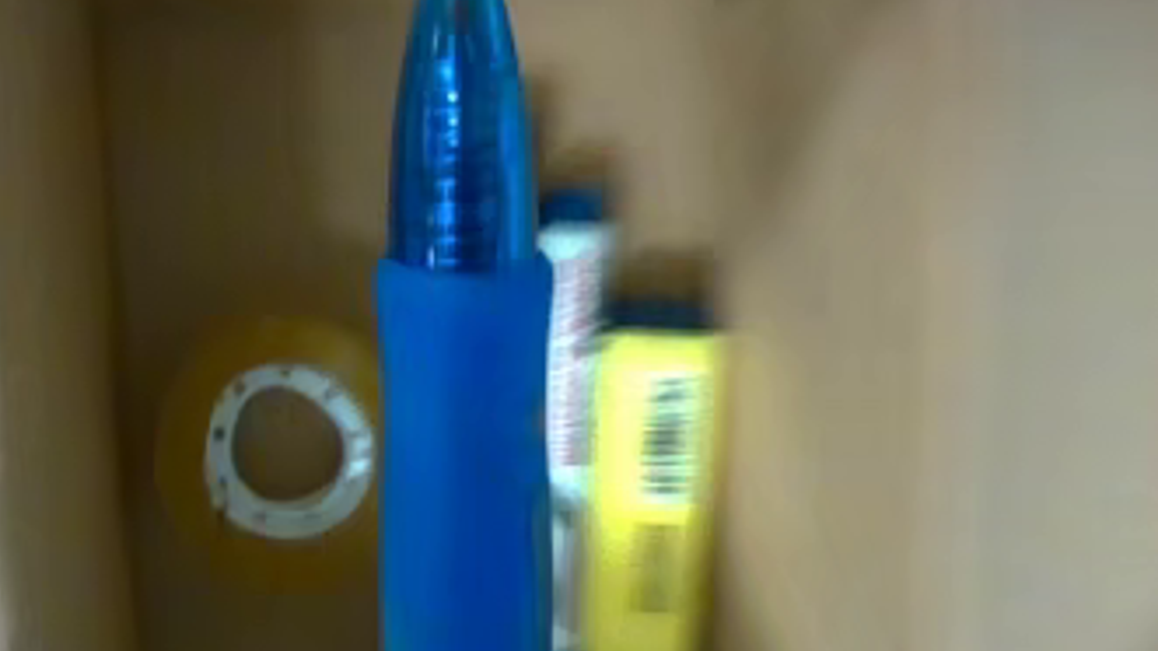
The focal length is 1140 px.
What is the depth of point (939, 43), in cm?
16.2
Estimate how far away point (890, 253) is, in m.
0.178
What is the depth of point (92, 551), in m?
0.207
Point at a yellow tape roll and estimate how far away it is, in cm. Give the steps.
Pixel: (285, 540)
Opposite edges: (269, 320), (269, 586)
Size in the image = 586 - 320 = 266 px
Actual size: about 5.6 cm
Depth = focal length * actual size / size in the image = 1140 * 5.6 / 266 = 24.0 cm
